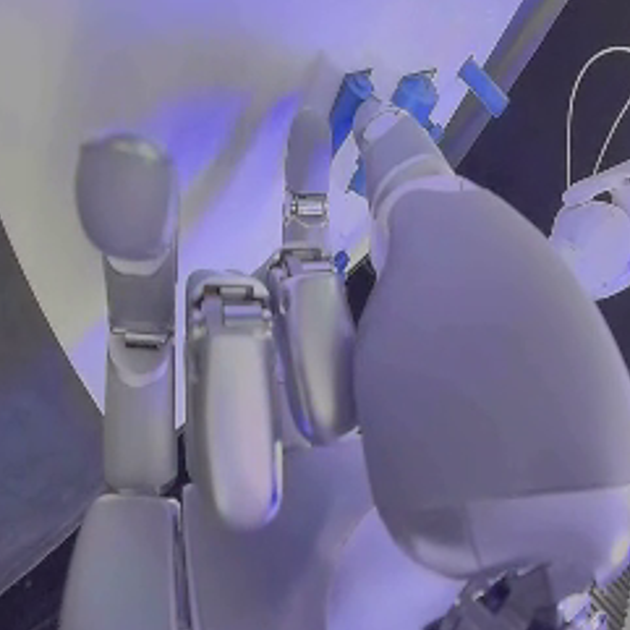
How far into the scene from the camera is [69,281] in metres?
0.100

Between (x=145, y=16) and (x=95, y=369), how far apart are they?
0.434 ft

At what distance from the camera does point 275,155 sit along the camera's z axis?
14.1cm

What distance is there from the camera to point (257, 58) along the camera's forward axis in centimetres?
9.2

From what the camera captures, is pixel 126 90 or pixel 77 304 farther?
pixel 77 304

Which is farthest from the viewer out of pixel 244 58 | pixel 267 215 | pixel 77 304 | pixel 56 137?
pixel 267 215

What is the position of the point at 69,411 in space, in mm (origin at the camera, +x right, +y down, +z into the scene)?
(-131, 46, 166)

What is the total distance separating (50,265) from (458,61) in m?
0.264

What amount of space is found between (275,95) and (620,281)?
14.09 inches

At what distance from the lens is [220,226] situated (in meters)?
0.149

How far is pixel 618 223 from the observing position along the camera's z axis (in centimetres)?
25.6

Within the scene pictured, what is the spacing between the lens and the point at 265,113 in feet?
0.377

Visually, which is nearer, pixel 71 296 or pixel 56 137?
pixel 56 137

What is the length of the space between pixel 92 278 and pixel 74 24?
0.240 feet

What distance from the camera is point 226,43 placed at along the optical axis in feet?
0.263

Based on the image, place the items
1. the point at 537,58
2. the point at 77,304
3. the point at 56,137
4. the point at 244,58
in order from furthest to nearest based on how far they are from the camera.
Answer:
1. the point at 537,58
2. the point at 77,304
3. the point at 244,58
4. the point at 56,137

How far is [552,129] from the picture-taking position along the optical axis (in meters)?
0.566

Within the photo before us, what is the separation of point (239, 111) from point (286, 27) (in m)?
0.026

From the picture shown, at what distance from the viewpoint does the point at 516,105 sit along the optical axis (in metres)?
0.599

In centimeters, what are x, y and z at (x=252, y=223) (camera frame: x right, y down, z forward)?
(-3.1, -3.5, 17.0)

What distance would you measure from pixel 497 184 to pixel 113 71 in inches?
31.67

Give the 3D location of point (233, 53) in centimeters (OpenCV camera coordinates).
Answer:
(-2.4, -5.6, 8.5)

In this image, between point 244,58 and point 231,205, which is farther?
point 231,205
